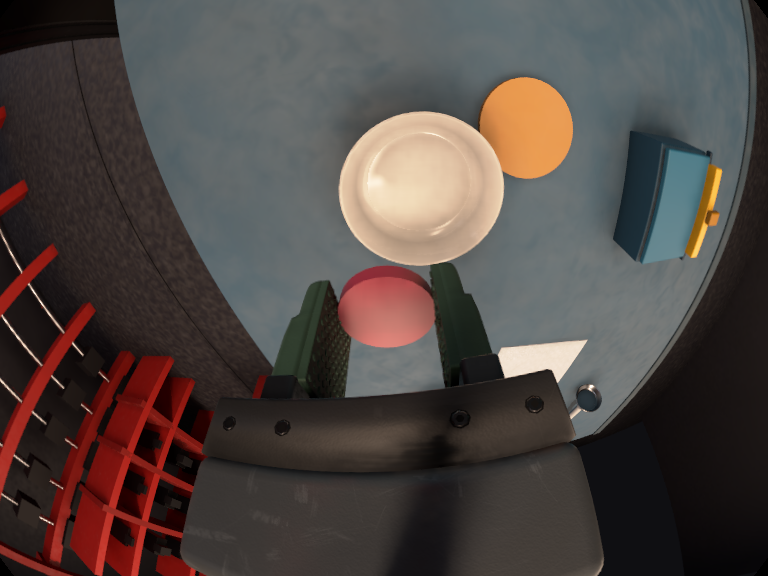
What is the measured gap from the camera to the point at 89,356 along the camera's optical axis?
1.33 m

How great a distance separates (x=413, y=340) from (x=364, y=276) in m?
0.04

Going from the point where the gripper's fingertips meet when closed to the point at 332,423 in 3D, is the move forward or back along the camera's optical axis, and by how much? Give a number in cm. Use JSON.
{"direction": "back", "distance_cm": 7.0}

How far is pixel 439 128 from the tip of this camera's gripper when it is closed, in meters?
0.14

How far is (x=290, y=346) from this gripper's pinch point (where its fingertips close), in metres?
0.05

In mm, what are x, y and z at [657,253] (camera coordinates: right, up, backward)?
(287, 36, -196)

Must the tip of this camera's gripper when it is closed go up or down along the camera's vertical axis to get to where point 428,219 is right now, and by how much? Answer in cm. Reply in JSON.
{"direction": "up", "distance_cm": 6.8}

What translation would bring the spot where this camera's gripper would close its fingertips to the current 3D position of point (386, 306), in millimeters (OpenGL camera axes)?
(0, -1, 9)

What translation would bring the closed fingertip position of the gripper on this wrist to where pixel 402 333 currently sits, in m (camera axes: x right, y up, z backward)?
(0.008, -0.014, -0.001)

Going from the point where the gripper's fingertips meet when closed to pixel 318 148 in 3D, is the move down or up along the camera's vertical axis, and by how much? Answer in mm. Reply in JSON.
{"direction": "up", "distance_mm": 122}

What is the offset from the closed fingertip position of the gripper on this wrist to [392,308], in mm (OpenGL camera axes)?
(2, -2, 9)

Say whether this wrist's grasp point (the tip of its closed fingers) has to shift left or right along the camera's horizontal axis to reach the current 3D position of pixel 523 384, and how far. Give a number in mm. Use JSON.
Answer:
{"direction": "right", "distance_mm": 32}

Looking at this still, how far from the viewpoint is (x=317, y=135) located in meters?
0.20

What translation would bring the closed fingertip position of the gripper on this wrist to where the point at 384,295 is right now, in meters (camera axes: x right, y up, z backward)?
(-0.001, 0.004, 0.013)

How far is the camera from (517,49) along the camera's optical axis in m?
0.15

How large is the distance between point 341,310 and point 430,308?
0.128 feet

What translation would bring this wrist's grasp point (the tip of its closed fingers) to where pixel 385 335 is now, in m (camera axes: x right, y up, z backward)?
(-0.001, -0.015, -0.002)

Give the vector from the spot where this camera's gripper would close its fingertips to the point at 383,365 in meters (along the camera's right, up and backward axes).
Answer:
(-0.002, -0.102, -0.259)

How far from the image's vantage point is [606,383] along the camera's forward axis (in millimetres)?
467

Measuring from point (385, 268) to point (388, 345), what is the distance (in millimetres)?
43
